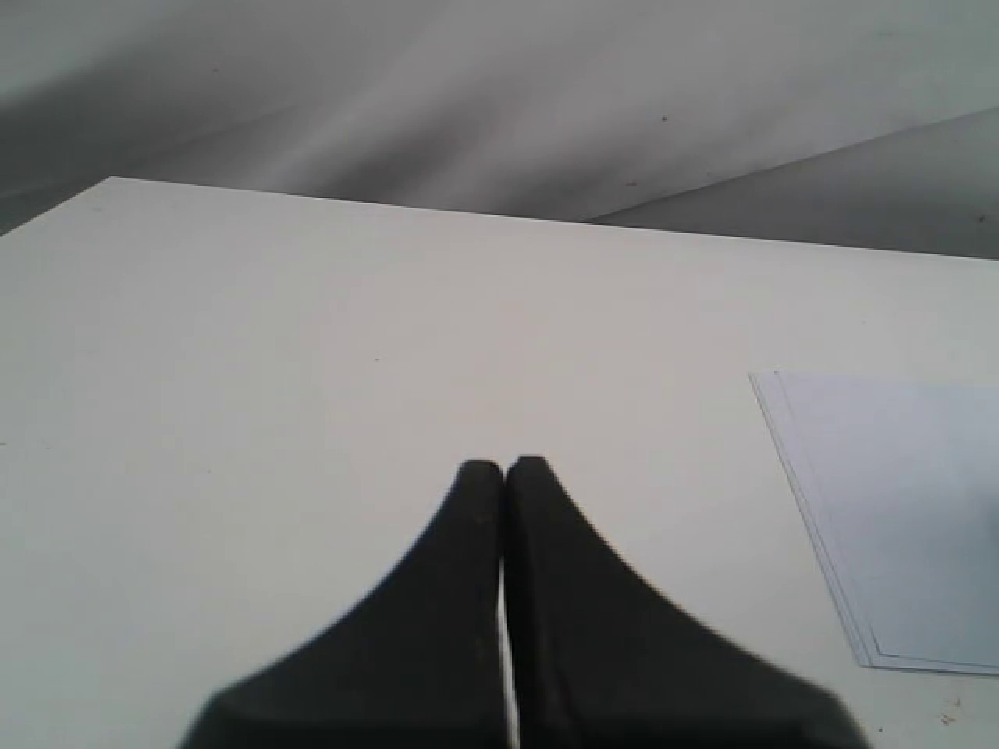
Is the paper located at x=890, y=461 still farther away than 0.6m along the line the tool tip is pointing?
No
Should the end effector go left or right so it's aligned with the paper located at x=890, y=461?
I'm going with right.
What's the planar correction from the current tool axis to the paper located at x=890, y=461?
Move the gripper 0.214m right and 0.139m down.
